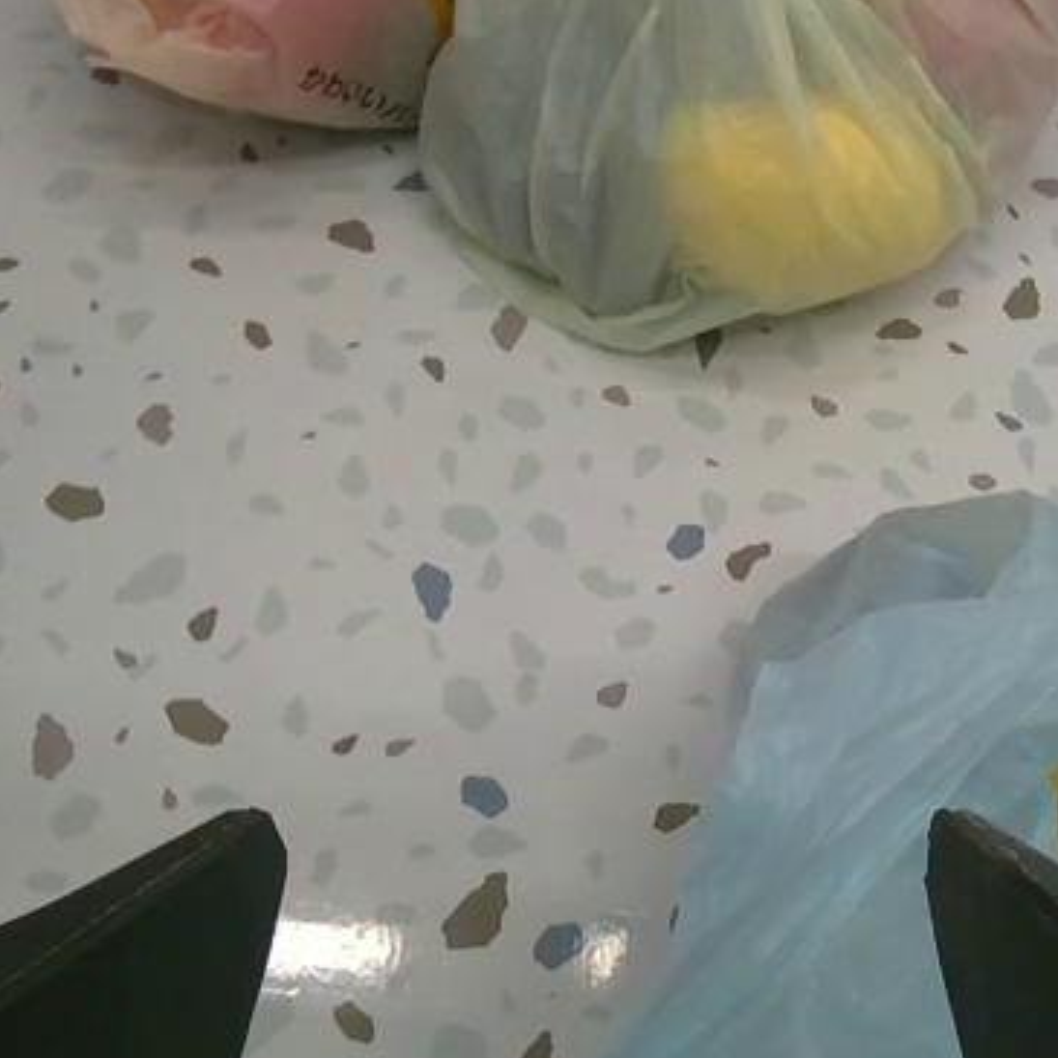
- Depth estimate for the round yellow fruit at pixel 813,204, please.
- 36.1 centimeters
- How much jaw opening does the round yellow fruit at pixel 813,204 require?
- 6.5 centimeters
